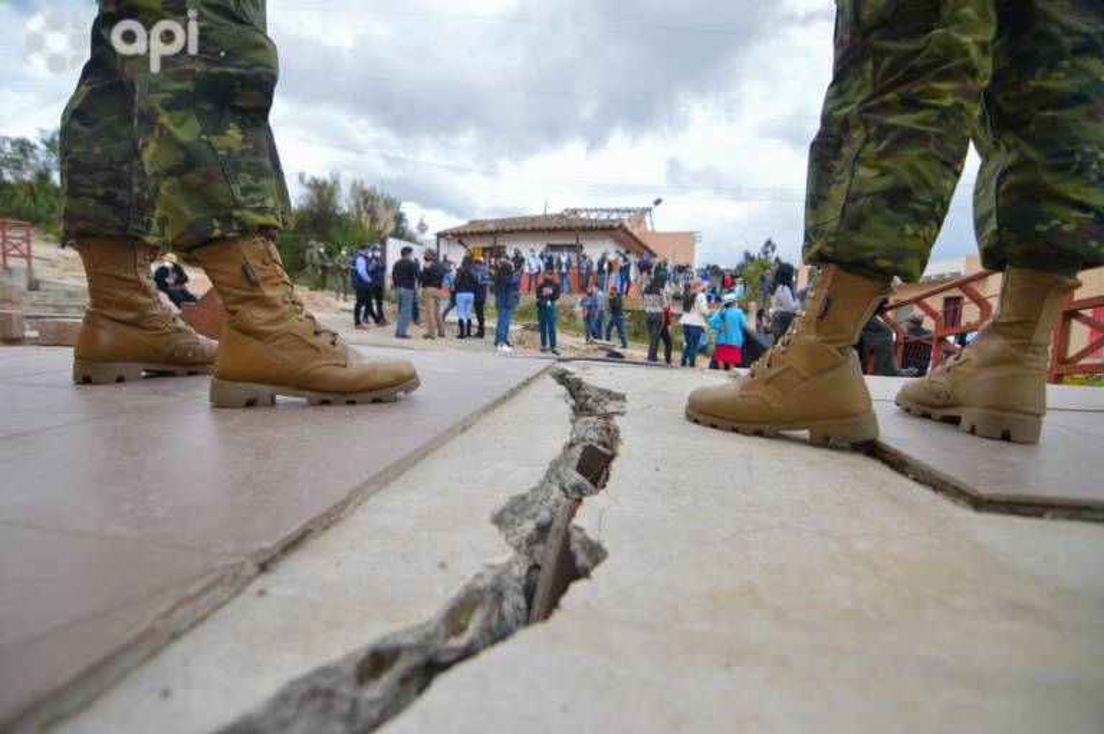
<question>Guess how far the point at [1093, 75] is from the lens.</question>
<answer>around 34.9 in</answer>
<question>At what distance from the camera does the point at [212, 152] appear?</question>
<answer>around 34.4 in</answer>
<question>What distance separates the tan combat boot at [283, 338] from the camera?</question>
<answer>around 37.0 in</answer>
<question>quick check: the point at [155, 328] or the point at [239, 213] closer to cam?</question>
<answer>the point at [239, 213]</answer>
